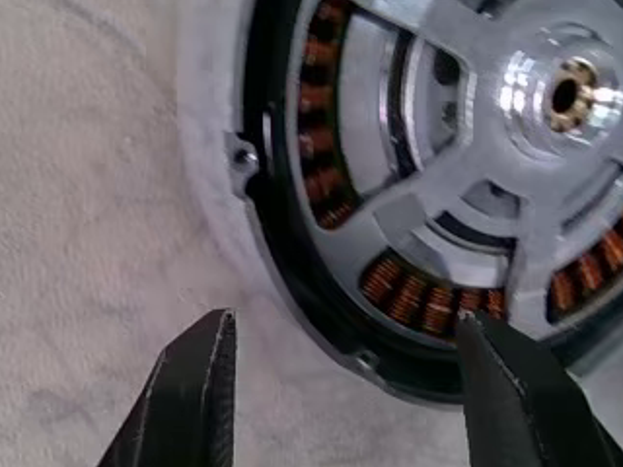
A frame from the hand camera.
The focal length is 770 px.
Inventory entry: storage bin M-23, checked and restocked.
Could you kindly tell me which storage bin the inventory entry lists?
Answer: Bin M-23
Where along the depth axis is the rotor at (534, 102), counting from the camera? Measure in mm.
Answer: 123 millimetres
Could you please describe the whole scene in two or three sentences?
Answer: A round, silver and black motor-like part with a spoked frame and copper-coloured windings rests on a pale, mottled surface. A brass-coloured ring sits at its hub, and part of it runs out of view on the right. Two dark gripper fingers reach in from the bottom of the picture.
how far is the spot at pixel (36, 300) from the rotor at (534, 102) in real life
Measure in mm.
Answer: 87 millimetres
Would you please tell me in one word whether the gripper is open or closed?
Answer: Open
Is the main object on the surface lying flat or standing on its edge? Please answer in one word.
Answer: Flat
How much distance separates the camera from the spot at pixel (569, 251)? Measure in mm.
Answer: 126 millimetres
